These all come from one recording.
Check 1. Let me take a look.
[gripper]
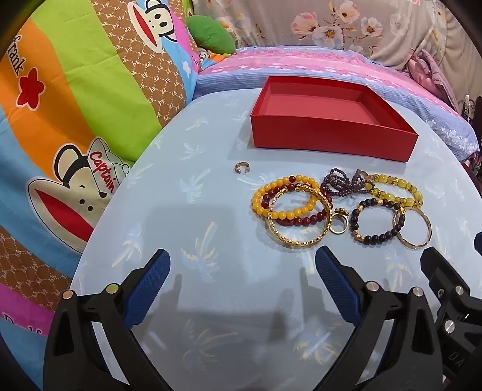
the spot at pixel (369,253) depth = 13.1cm
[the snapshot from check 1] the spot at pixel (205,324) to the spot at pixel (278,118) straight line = 22.5cm
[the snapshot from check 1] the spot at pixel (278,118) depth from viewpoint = 20.8cm
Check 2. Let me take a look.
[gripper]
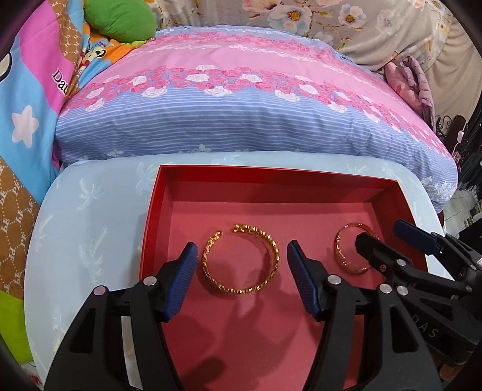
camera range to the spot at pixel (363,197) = 18.1cm
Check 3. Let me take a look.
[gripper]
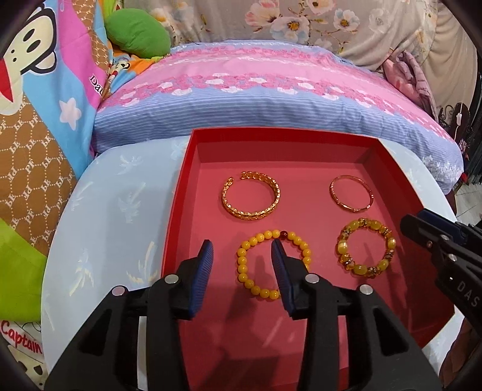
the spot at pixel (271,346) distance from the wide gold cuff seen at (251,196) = 14.2cm
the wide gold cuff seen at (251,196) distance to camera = 18.9cm
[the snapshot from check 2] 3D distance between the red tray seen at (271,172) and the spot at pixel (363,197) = 12.4cm
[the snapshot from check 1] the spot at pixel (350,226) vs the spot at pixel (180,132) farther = the spot at pixel (180,132)
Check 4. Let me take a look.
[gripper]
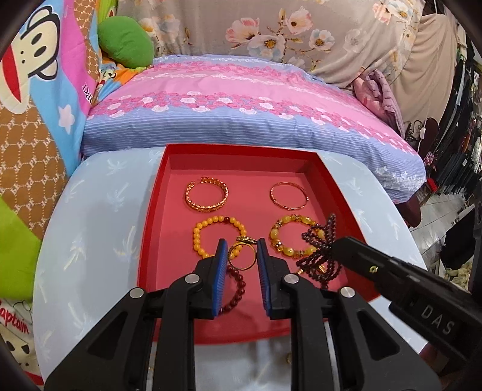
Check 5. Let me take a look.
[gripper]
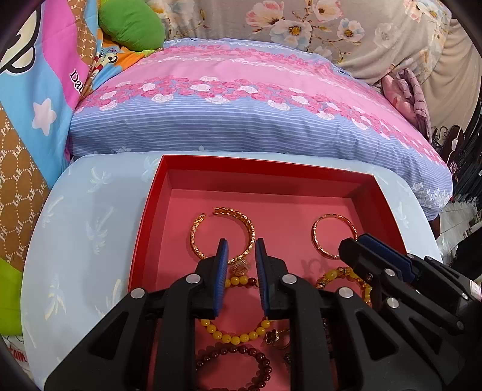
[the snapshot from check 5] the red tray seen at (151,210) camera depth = 13.2cm
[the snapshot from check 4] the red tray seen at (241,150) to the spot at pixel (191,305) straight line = 23.3cm
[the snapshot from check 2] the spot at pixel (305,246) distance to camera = 15.6cm
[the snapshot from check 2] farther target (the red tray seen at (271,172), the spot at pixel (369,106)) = the spot at pixel (369,106)
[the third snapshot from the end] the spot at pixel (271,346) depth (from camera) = 10.3cm
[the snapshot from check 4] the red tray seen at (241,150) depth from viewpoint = 26.8cm
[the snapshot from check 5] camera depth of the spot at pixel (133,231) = 16.0cm
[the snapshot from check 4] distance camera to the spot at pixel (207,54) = 81.1cm
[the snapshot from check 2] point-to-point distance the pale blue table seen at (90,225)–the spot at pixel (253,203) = 16.9cm
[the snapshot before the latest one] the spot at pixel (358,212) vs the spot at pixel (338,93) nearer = the spot at pixel (358,212)
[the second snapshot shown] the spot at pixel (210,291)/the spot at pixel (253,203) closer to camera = the spot at pixel (210,291)
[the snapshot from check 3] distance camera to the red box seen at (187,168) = 16.1cm
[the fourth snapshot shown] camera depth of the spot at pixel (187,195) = 24.1cm
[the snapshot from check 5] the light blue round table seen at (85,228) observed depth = 14.7cm
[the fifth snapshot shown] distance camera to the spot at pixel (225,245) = 11.2cm
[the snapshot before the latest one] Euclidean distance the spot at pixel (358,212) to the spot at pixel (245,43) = 103.6cm
